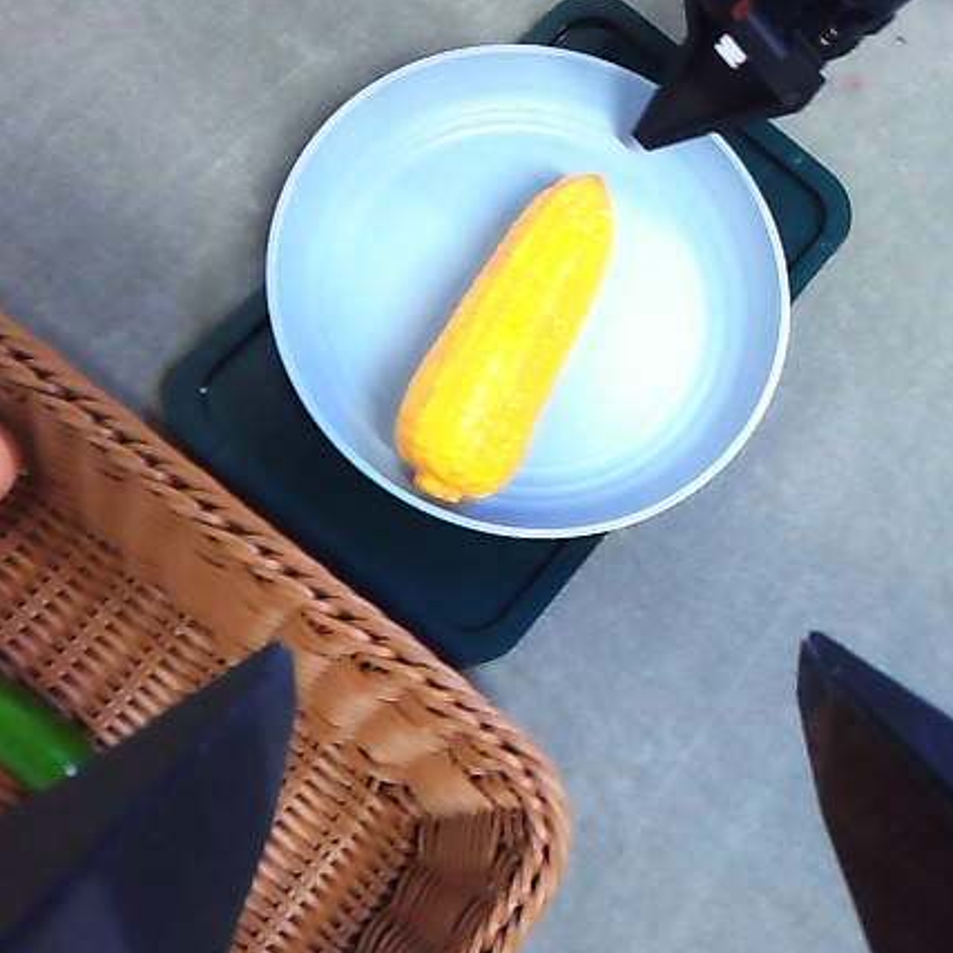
Which is longer, physically speaking: the orange-yellow corn at column 485, row 378 or the blue plate at column 411, row 181? Answer: blue plate
Tell me the move, in the camera's own directions (left/right, up/down, forward/back), that brings the brown wicker basket at column 119, row 579 to where the black tray at column 467, row 588 is. Report lengths in mm. Use signs: + is right and up and forward. Answer: +121, -7, +22
From the black tray at column 467, row 588, in which camera directions and by how much does the blue plate at column 411, row 181 lie? Left/right, up/down, forward/back please. Report lengths in mm. Positive means right and up and forward. Answer: -27, +163, +43
As the image shows it, is the brown wicker basket at column 119, row 579 left or right of the orange-yellow corn at column 485, row 378? Answer: left
If the orange-yellow corn at column 485, row 378 is your reference, is the blue plate at column 411, row 181 up or down in this image? Answer: up
